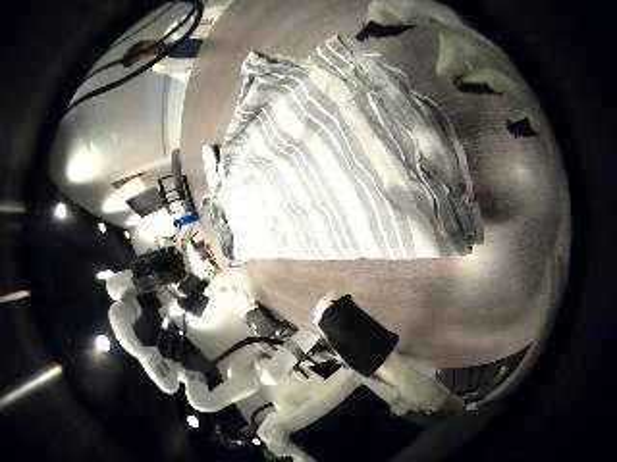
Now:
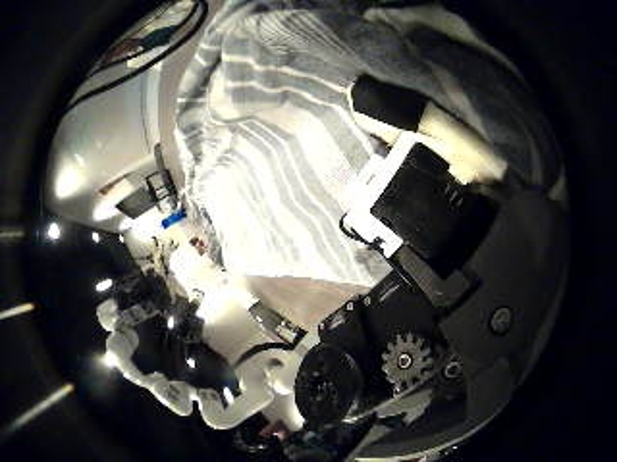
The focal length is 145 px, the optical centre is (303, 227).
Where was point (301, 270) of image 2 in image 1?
[287, 251]
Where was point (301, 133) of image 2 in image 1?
[288, 173]
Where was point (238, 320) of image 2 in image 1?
[232, 329]
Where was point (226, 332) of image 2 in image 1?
[219, 339]
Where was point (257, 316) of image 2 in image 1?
[252, 323]
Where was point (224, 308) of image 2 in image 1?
[220, 316]
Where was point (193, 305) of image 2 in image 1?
[203, 284]
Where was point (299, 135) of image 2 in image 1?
[287, 174]
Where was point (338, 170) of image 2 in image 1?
[303, 192]
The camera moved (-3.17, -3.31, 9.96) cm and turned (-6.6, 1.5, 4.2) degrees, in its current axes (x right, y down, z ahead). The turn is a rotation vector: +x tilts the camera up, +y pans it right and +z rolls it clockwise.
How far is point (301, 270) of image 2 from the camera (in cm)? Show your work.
In image 1: (287, 251)
Lens distortion: small
Corrected for the turn = (287, 251) rotated by (6.6, -1.5, -4.2) degrees = (285, 235)
Parallax in y = 235 − 270 = -35 px
Pixels from centre = 235 − 227 = 8 px
Depth = (focal length × move down − pixels from centre × move ahead) ÷ parallax = (145 × (-3.31) − 8 × 9.96) ÷ (-35) = (-479.95 − 79.68) ÷ (-35) = -559.63 ÷ (-35) = 16.0 cm
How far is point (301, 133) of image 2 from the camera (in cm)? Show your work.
In image 1: (288, 173)
Lens distortion: too large to triangulate
Estimated depth ≈ 8.9 cm
